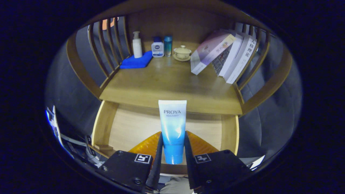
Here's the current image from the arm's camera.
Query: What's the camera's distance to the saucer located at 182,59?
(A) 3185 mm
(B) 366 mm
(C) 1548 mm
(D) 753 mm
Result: B
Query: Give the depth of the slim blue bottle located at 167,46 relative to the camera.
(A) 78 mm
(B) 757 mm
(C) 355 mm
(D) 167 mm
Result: C
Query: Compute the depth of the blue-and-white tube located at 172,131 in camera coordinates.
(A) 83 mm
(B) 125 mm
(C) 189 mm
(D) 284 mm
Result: B
